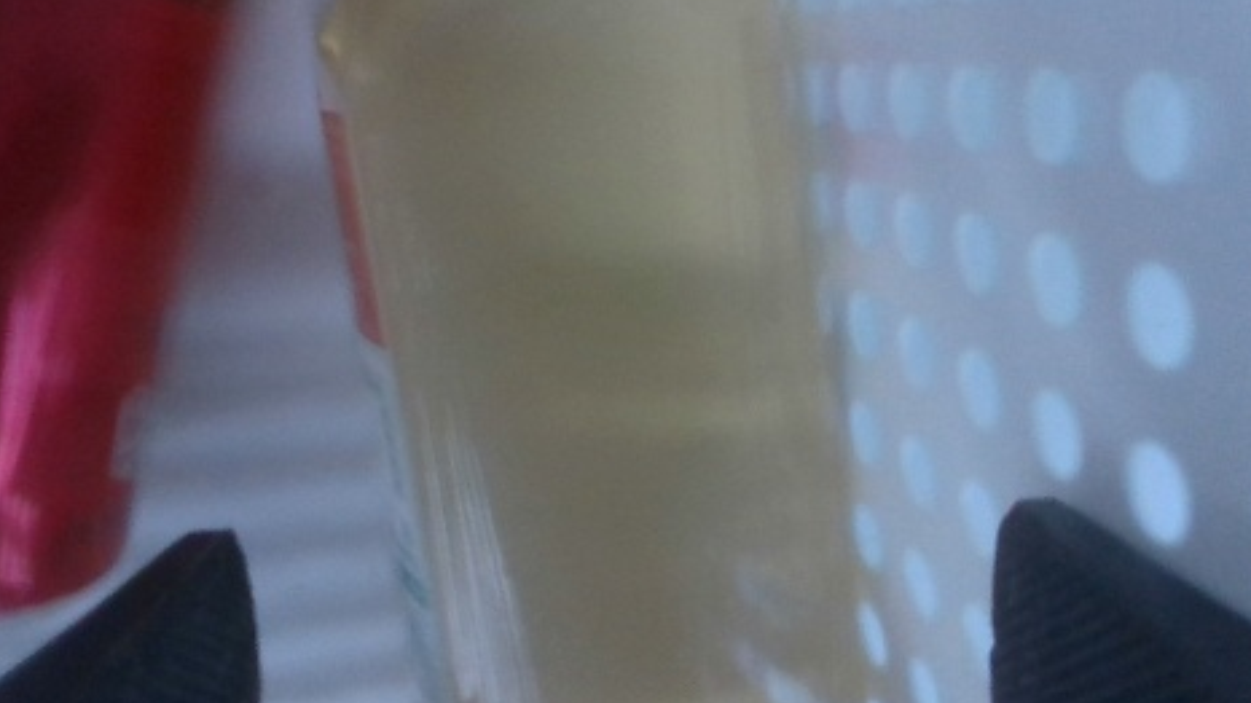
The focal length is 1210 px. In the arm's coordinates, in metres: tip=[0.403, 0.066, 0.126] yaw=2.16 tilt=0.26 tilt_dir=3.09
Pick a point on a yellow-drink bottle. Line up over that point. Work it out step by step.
Yellow-drink bottle: at (594, 275)
Spot straight below the gripper: (545, 424)
Error right in the image: about 0.010 m
Error up in the image: about 0.024 m
Image right, in the arm's axes = (cos(yaw), sin(yaw)) = (cos(2.16), sin(2.16)) = (-0.556, 0.831)
Image up, in the arm's axes = (-sin(yaw), cos(yaw)) = (-0.831, -0.556)
Move = error right * image right + error up * image up = 0.010 * (-0.556, 0.831) + 0.024 * (-0.831, -0.556) = (-0.026, -0.005) m
Target = tip + move = (0.403, 0.066) + (-0.026, -0.005) = (0.377, 0.061) m
Length of the move = sqrt((-0.026)^2 + (-0.005)^2) = 0.026 m
Lined up before the move (within 0.02 m)? 0.026 >= 0.02, so no
